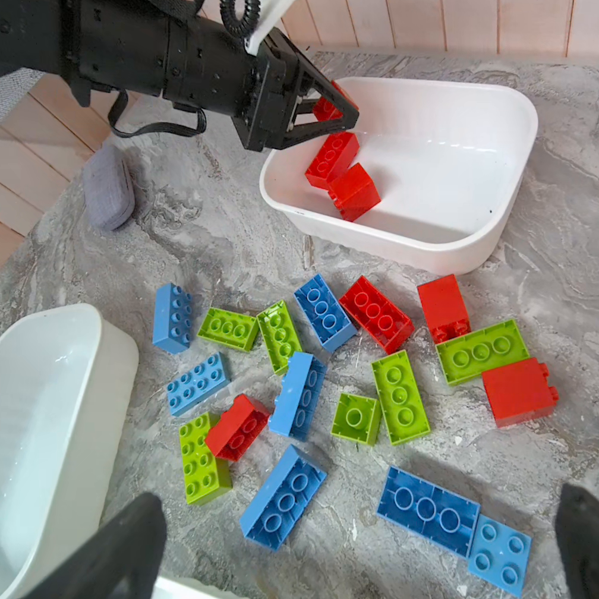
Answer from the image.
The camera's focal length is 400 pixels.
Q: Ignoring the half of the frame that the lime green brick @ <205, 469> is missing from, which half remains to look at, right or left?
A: left
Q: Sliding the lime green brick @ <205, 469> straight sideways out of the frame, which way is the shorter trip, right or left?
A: left
